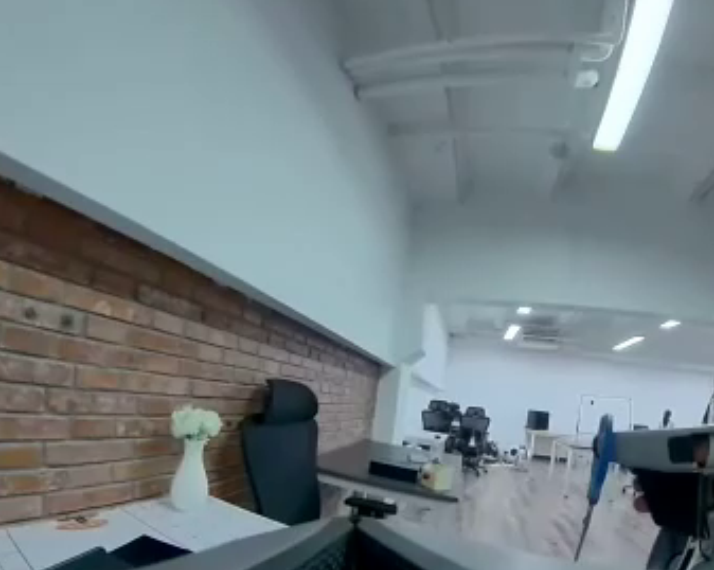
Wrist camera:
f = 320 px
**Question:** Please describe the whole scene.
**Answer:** A large, bright room has a brick wall with a white section above it on the left, and long lights on the ceiling. A white table with a vase of pale flowers is in the lower left, near a black chair and a dark desk. More chairs and white tables stand on a wood-look floor in the background, and parts of some equipment show along the bottom and right edges.

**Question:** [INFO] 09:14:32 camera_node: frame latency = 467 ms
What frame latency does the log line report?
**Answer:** The log line reports a frame latency of 467 ms.

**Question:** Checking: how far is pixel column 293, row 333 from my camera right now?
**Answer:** ~1.40 m.

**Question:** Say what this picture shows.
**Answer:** It shows an office-like room with a brick and white wall, desks, black chairs and a white vase of pale flowers.

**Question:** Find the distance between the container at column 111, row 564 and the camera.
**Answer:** ~0.29 m.

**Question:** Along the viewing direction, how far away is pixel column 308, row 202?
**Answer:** ~1.27 m.

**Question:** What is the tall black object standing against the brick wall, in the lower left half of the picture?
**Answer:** A black office chair

